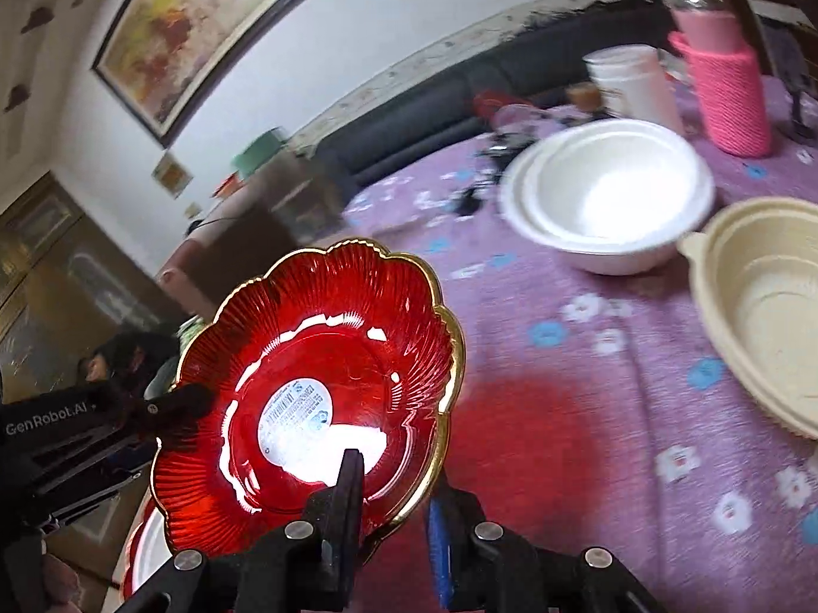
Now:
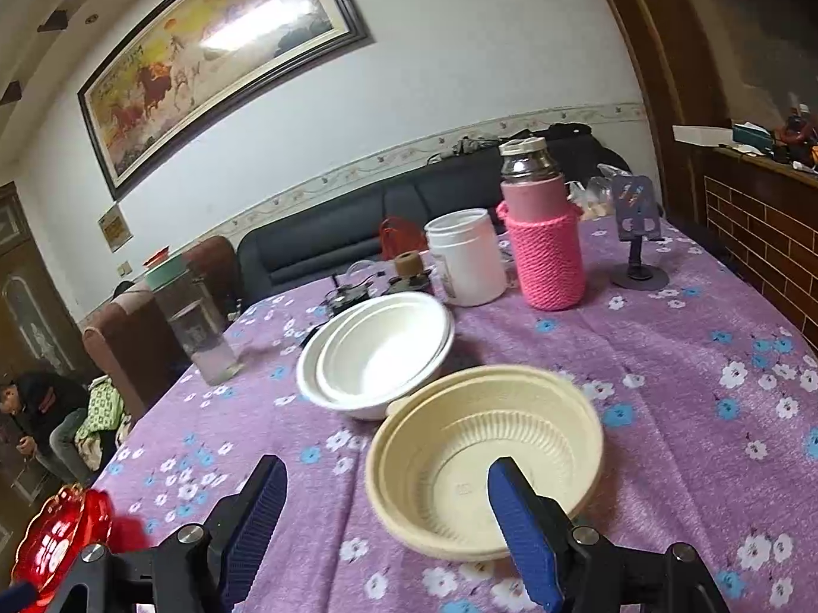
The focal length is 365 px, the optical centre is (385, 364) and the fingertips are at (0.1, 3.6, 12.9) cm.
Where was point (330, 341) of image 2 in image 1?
[537, 177]
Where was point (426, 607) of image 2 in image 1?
[788, 529]
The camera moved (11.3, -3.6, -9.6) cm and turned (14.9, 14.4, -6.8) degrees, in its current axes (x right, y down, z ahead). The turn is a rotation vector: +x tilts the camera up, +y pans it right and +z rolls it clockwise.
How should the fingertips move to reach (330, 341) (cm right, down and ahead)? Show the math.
Match in image 1: (537, 177)
Lens distortion: too large to triangulate
Depth by eye ≈ 37.1 cm
Right of the camera = (x - centre x) * depth / focal length = (330 - 385) * 37.1 / 365 = -5.6 cm
Down from the camera = (y - centre y) * depth / focal length = (341 - 364) * 37.1 / 365 = -2.3 cm
From the fingertips = (right, down, depth) - fingertips = (-5.6, -2.3, 37.1) - (0.1, 3.6, 12.9) = (-5.7, -5.9, 24.2) cm
Between the fingers? no
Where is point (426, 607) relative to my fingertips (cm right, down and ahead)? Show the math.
Match in image 1: (788, 529)
Lens distortion: too large to triangulate
Depth by eye ≈ 17.5 cm
Right of the camera ≈ 2.3 cm
Down from the camera ≈ 14.0 cm
From the fingertips = (right, down, depth) - fingertips = (2.3, 14.0, 17.5) - (0.1, 3.6, 12.9) = (2.2, 10.4, 4.6) cm
Between the fingers? no
